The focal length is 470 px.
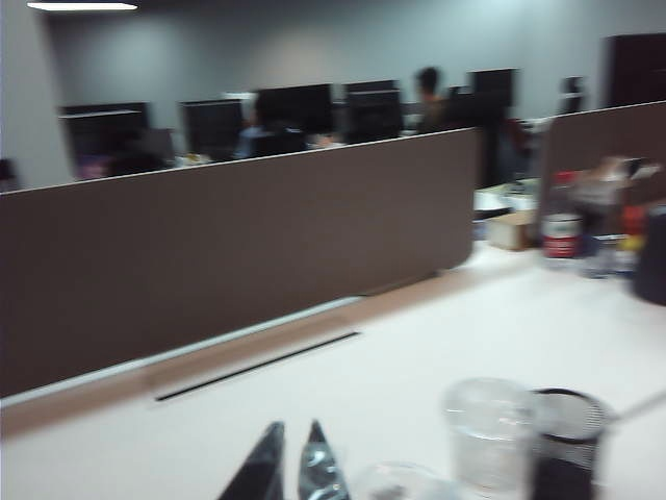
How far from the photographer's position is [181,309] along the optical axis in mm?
873

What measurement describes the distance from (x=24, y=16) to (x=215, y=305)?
2007 millimetres

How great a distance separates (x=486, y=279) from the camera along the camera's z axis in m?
1.128

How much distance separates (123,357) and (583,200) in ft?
3.764

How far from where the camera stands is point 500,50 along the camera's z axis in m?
5.480

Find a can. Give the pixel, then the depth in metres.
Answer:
(562, 234), 1.100 metres

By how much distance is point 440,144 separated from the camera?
41.52 inches

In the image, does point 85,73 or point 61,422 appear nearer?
point 61,422

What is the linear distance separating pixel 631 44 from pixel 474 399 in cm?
185.8

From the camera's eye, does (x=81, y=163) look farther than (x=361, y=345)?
Yes

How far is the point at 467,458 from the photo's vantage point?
43.6 centimetres

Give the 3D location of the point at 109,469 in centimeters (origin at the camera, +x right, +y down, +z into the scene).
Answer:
(-30.4, 28.6, 62.2)

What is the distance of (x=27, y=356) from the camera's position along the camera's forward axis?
77.0 cm

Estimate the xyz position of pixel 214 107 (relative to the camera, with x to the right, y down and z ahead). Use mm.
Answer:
(-1081, -1220, 4035)

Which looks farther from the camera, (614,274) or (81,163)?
(81,163)

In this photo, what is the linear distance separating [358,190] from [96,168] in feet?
8.064

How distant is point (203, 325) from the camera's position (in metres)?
0.905

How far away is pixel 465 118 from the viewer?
2.617 metres
